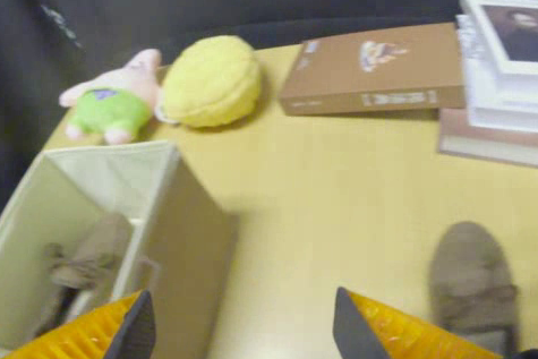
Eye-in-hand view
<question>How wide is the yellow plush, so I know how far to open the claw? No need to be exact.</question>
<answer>6 in.</answer>
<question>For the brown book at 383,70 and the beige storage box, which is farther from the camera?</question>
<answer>The brown book.</answer>
